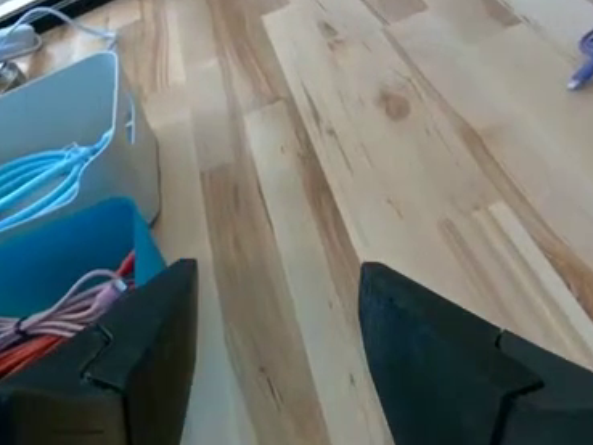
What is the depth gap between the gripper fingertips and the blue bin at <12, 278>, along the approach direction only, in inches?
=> 8.5 in.
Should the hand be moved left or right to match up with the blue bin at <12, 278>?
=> Left.
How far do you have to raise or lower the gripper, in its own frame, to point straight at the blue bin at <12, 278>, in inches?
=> Down 4.4 in.
